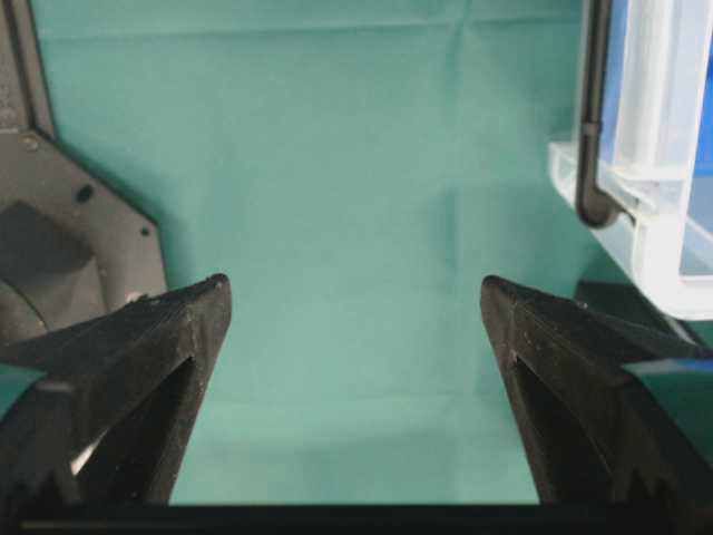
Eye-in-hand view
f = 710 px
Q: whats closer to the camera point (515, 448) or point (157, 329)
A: Point (157, 329)
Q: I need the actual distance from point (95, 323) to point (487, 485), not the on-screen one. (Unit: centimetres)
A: 44.5 centimeters
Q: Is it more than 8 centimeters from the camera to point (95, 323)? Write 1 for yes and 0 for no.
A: 1
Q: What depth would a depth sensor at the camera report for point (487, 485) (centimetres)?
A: 51.6 centimeters
